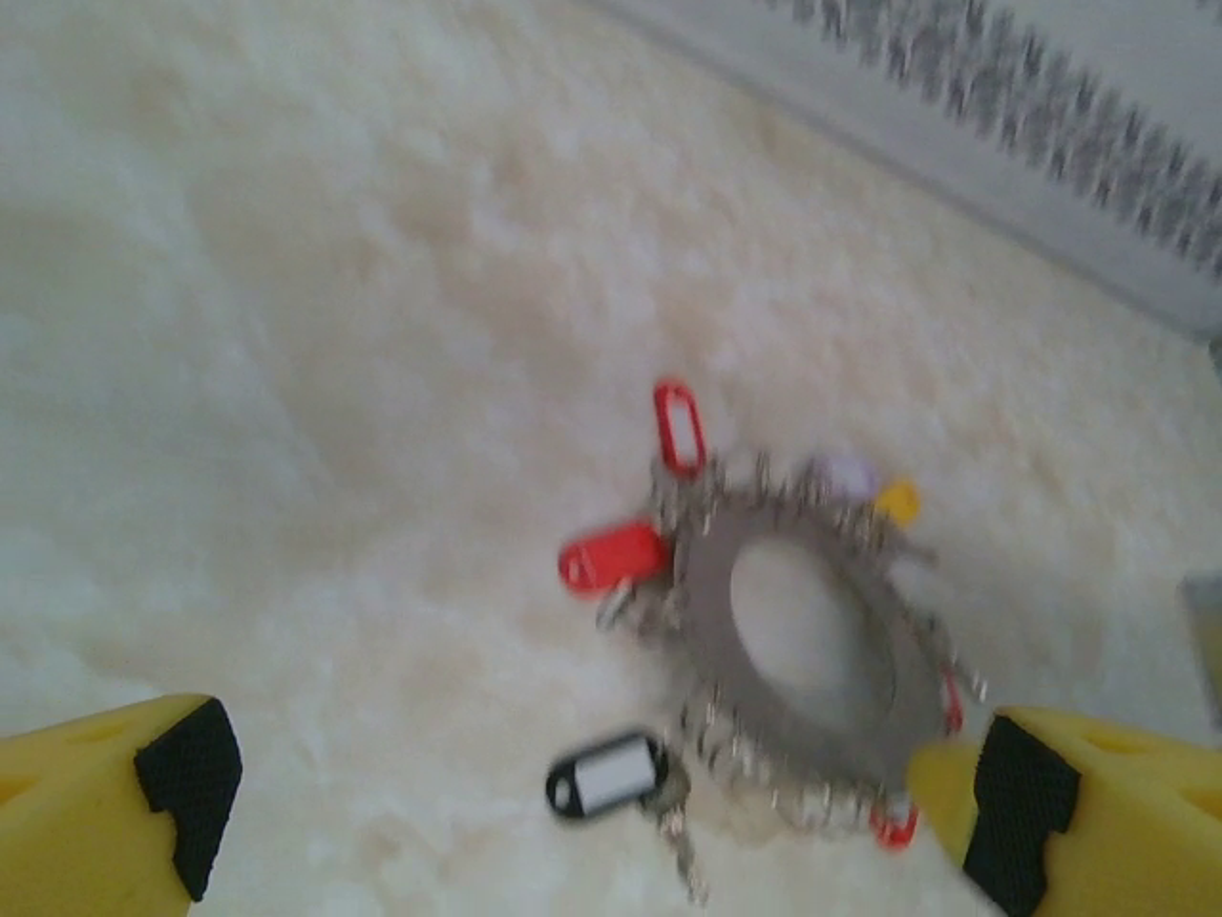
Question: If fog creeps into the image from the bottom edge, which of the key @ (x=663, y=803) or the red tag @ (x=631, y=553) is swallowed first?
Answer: the key

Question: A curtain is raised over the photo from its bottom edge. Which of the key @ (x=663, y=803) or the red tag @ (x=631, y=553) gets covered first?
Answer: the key

